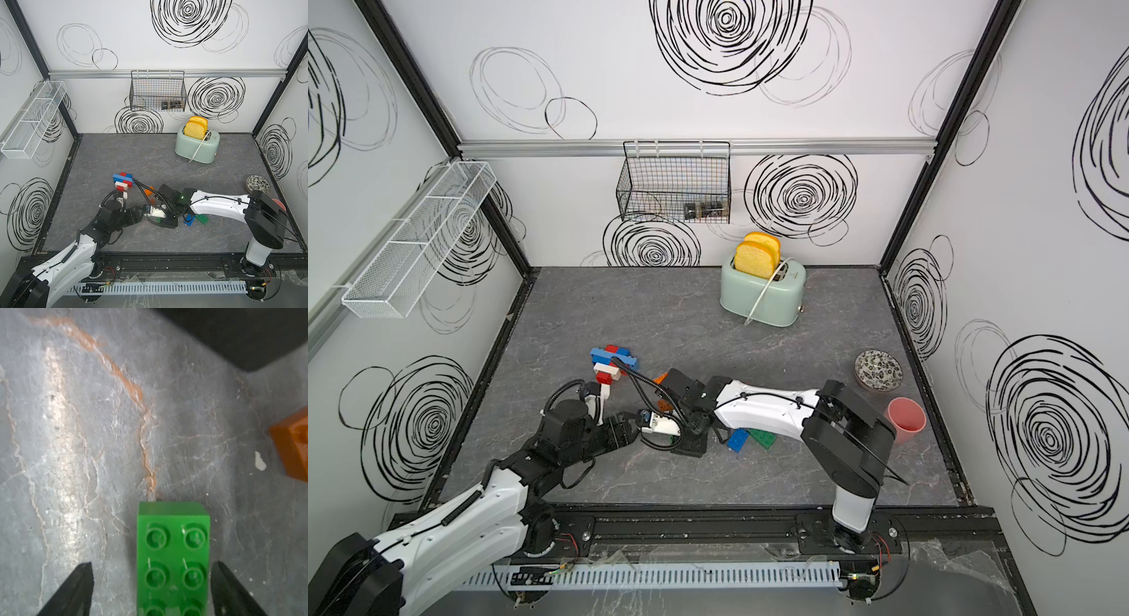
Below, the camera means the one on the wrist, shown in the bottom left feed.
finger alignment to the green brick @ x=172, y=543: right: 0.9cm, then up: 1.6cm
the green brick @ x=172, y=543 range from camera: 9.0cm
